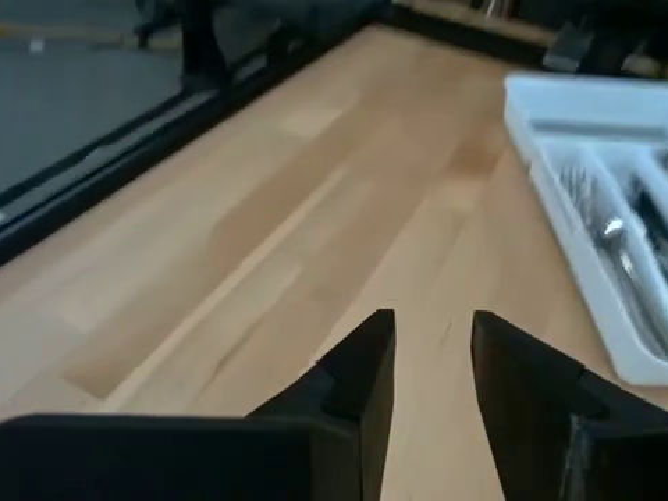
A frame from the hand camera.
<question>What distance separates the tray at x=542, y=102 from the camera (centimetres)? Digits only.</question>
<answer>53.1</answer>
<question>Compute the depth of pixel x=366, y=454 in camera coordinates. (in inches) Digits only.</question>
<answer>2.6</answer>
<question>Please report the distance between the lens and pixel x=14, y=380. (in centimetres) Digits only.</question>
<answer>30.1</answer>
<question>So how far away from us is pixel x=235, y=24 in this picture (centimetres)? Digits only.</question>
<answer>293.0</answer>
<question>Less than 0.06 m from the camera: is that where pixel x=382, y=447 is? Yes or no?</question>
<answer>no</answer>
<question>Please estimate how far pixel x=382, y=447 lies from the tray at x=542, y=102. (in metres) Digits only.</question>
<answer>0.558</answer>
